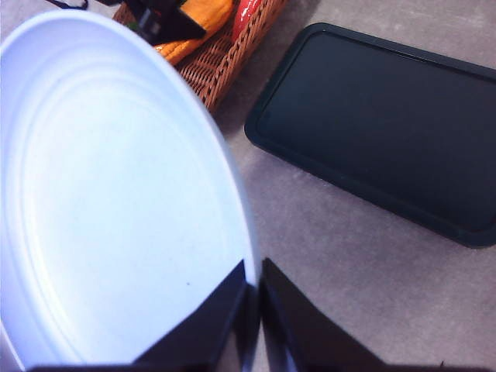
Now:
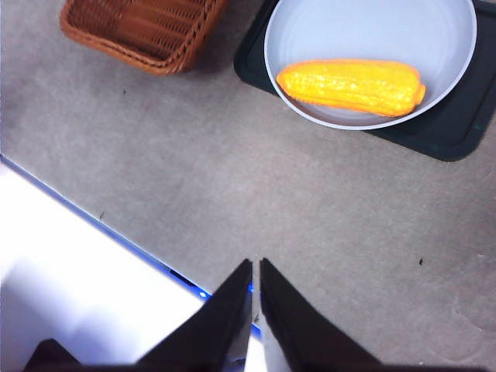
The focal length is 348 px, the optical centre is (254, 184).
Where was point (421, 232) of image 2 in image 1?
[443, 329]
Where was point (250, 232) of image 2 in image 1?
hidden
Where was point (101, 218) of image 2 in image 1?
hidden
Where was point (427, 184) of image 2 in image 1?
[450, 272]
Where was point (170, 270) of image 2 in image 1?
hidden
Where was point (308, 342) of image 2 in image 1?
on the gripper
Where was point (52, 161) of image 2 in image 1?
hidden
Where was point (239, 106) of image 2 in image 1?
[247, 170]
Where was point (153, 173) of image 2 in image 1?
hidden
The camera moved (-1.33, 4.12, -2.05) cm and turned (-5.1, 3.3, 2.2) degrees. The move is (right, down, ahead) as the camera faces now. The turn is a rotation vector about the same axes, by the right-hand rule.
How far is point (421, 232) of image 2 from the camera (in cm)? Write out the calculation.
In image 1: (443, 329)
Lens distortion: small
Corrected for the turn = (443, 329) rotated by (5.1, -3.3, -2.2) degrees = (417, 284)
Disparity in y = 284 − 232 = 52 px
Pixels from centre = 284 − 184 = 100 px
Depth = (focal length × move down − pixels from centre × move ahead) ÷ disparity = (348 × 4.12 − 100 × (-2.05)) ÷ 52 = (1433.76 − (-205)) ÷ 52 = 1638.76 ÷ 52 = 31.5 cm
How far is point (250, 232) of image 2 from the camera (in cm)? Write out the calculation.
In image 1: hidden, so can't triangulate
Depth ≈ 36.4 cm
